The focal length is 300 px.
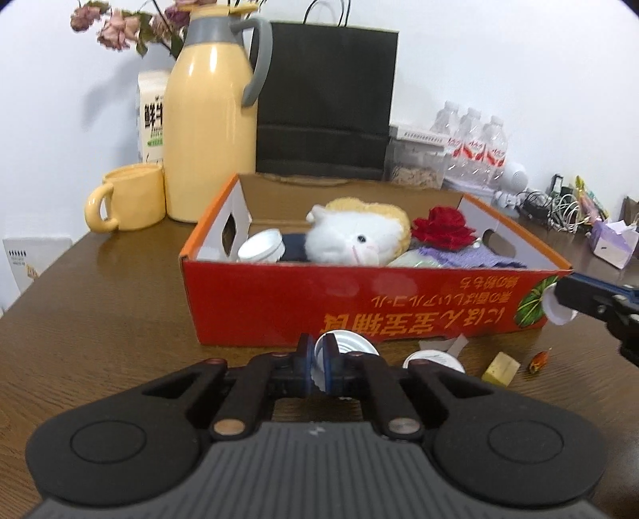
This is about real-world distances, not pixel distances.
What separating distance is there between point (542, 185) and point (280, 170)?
0.725 meters

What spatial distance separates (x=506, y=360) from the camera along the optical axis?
188 millimetres

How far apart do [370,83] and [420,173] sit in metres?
0.186

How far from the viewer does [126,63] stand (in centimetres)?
45.3

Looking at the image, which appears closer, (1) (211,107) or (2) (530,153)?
(1) (211,107)

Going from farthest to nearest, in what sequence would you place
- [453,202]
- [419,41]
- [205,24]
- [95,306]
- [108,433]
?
[419,41], [453,202], [205,24], [95,306], [108,433]

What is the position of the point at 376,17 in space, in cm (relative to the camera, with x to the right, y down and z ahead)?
(12.2, -52.4, 45.4)

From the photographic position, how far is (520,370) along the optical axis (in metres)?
0.193

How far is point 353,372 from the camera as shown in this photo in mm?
97

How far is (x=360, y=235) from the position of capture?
221 mm

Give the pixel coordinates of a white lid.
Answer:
(347,347)

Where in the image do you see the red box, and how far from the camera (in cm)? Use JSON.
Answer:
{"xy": [359, 303], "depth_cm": 18.9}

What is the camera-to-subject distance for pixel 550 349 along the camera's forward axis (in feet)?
0.704

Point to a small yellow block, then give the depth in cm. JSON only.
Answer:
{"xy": [501, 365], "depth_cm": 18.3}

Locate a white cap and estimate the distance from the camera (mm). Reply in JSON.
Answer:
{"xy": [557, 313], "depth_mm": 148}

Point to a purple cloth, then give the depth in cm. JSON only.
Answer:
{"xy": [475, 255], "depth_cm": 25.0}

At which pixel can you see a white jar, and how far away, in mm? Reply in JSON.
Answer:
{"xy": [261, 247], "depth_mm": 250}

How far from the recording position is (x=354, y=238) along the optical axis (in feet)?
0.718

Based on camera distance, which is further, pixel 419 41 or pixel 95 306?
pixel 419 41

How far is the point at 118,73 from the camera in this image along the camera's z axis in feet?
1.516

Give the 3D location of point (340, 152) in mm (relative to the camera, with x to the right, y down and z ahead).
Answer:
(40, -201, 498)

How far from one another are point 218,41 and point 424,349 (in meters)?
0.422

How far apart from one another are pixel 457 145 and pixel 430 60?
205mm
